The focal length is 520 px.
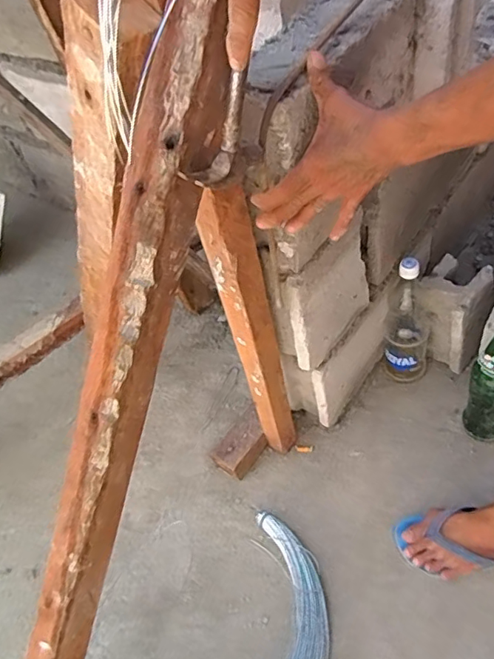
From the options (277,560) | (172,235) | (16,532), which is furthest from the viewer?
(16,532)

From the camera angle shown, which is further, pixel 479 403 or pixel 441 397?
pixel 441 397

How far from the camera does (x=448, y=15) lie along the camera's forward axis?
62.8 cm

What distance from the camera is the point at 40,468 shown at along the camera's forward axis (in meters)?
1.08

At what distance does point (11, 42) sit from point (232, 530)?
1.10 metres

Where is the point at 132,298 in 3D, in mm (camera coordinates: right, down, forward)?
(-100, -26, 465)

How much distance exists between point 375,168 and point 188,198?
0.587 feet

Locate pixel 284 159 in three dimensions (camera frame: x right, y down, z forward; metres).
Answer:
(0.039, -0.171, 0.532)

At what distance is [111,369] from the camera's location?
0.49 meters

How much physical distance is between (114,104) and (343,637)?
30.93 inches

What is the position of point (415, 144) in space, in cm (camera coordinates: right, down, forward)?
(14.1, -15.4, 43.2)

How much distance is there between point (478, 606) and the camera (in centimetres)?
77.1

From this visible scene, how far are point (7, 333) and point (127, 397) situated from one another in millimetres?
983

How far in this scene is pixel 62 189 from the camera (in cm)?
152.0

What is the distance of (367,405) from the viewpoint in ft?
3.34

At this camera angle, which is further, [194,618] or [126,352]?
[194,618]

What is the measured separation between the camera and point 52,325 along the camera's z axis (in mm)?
982

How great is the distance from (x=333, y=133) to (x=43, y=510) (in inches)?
34.77

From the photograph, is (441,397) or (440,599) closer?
(440,599)

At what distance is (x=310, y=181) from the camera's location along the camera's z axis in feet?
1.68

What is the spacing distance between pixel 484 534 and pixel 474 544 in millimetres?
23

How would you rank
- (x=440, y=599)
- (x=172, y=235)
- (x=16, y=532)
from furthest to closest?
1. (x=16, y=532)
2. (x=440, y=599)
3. (x=172, y=235)

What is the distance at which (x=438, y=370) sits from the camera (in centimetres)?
105.2
